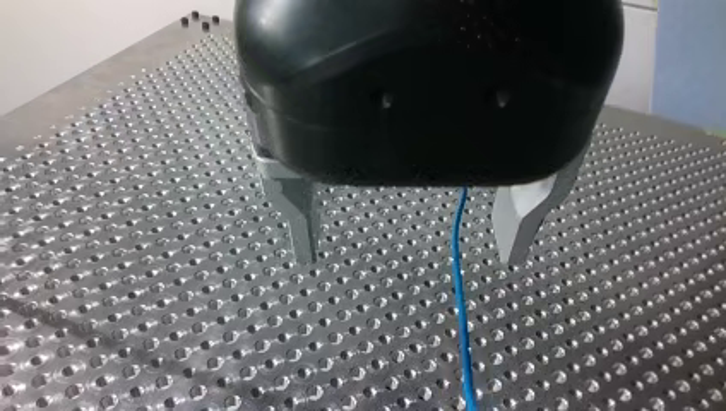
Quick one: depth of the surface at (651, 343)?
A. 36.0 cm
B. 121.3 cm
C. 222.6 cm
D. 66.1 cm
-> A.
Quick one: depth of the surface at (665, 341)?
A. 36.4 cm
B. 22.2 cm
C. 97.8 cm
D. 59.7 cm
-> A.
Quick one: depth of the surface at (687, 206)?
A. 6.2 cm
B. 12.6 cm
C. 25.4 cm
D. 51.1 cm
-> D.
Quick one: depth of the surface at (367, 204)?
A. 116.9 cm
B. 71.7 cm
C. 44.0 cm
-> C.
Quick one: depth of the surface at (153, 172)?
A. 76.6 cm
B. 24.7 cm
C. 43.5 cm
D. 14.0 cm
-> C.
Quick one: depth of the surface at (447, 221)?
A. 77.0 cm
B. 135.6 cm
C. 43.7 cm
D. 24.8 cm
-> C.
